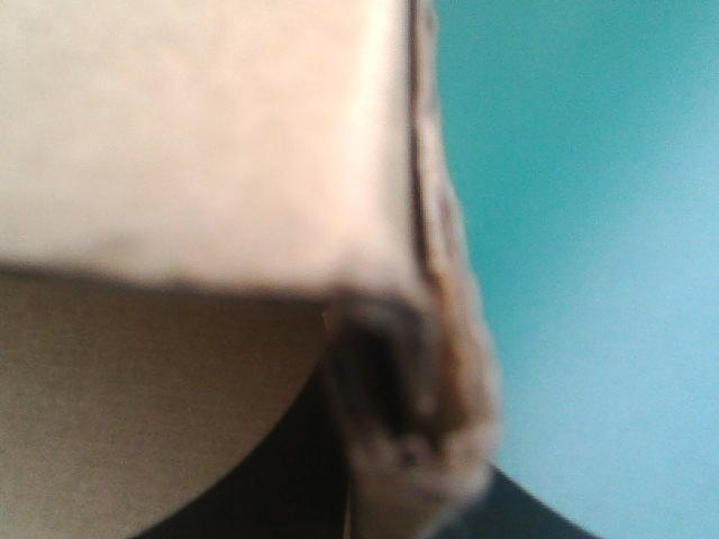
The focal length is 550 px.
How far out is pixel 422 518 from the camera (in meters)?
0.064

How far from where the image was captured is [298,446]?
0.081m

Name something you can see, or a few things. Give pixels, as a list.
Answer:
- box [201,134]

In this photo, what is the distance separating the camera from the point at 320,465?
0.076m

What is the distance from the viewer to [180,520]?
61 mm

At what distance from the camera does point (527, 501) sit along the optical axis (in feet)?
0.221

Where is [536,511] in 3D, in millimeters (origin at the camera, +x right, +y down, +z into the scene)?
(21, 32, 66)

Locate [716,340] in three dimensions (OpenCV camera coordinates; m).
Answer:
(0.113, 0.031, 0.177)

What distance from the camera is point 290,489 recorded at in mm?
69

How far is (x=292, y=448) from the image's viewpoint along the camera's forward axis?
0.080 metres

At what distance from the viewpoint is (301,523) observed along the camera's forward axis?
0.061 metres
